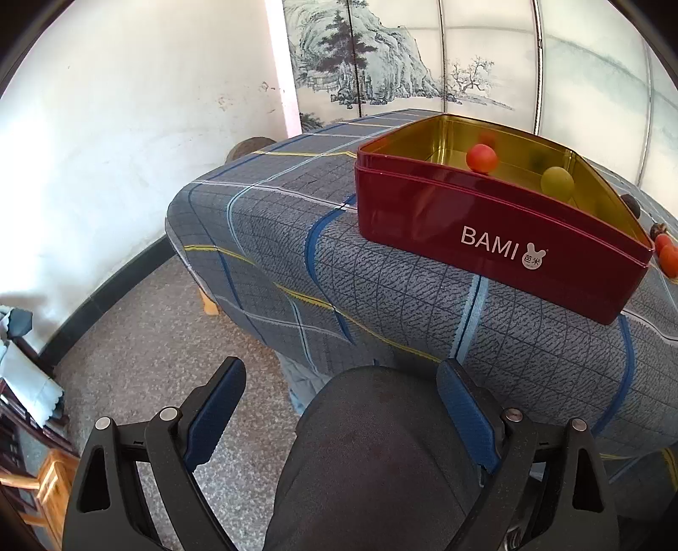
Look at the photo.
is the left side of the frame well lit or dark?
Well lit, wall is very bright
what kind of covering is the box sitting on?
Grey plaid cloth with blue, white and yellow stripes
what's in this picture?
An open dark red BAMI box holding a red and a green round fruit sits on a cloth-covered surface, with more small round items to its right and two gripper fingers in the foreground.
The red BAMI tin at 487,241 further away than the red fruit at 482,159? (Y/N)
N
